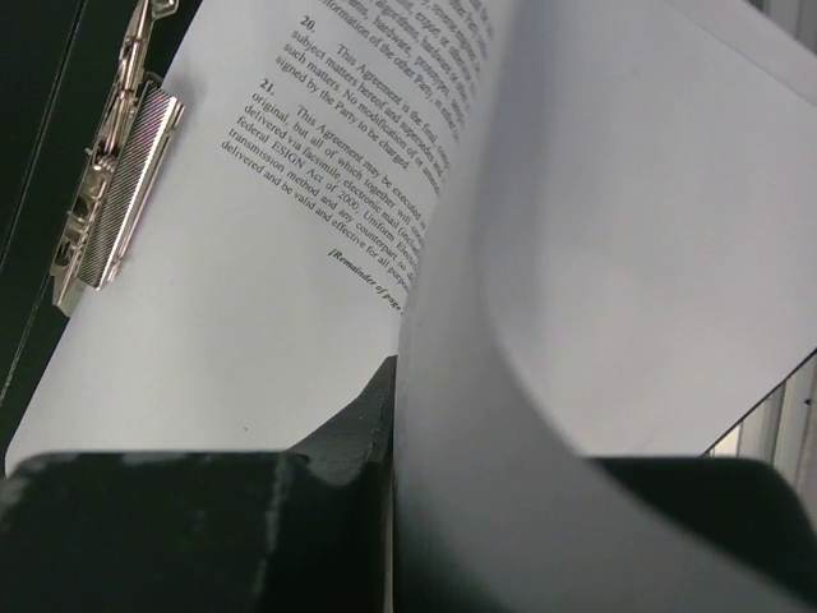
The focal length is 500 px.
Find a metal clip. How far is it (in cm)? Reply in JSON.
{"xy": [143, 114], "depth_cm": 16.2}
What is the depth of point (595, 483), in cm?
3.3
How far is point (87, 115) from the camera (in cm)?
17.2
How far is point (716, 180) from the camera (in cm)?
15.1
